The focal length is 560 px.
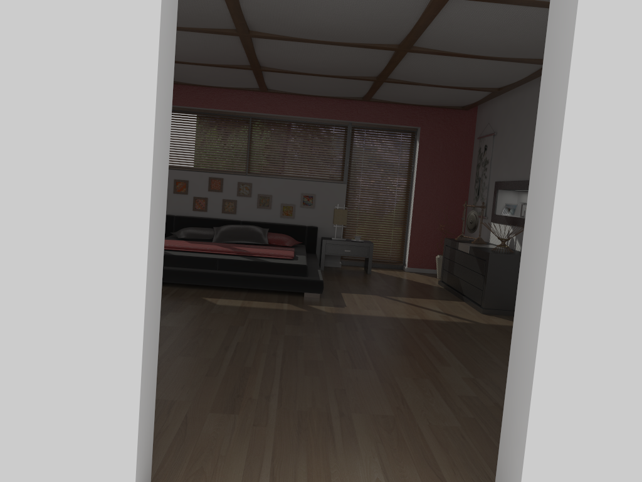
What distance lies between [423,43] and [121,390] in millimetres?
3965

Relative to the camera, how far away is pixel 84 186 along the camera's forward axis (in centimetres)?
162

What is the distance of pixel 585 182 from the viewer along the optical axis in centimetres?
167

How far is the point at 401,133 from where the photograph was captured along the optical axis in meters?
8.23

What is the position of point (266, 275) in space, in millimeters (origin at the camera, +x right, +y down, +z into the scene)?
(-553, 344, 5603)

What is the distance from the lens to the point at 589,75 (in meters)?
1.65

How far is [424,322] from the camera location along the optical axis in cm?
488

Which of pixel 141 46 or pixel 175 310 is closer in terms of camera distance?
pixel 141 46

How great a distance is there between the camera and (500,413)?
290 cm

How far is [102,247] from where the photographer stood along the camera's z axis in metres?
1.64

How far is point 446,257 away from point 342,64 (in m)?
2.83

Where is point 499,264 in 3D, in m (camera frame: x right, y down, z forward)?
(1.76, 0.23, 5.47)

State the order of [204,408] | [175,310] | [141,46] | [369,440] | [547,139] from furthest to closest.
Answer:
[175,310]
[204,408]
[369,440]
[547,139]
[141,46]

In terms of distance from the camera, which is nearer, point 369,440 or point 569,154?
point 569,154

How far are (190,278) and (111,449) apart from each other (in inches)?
153

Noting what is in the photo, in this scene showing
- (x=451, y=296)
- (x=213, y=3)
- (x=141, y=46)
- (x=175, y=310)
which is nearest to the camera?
(x=141, y=46)

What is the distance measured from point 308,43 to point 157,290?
146 inches

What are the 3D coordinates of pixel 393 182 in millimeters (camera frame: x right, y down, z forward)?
(1080, -865, 8291)

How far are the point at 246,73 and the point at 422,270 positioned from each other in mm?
3746

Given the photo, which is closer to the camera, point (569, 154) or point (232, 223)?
point (569, 154)

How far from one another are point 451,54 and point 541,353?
12.5 feet

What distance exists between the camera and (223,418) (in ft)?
8.39

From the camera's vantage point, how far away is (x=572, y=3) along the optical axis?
1.66 meters
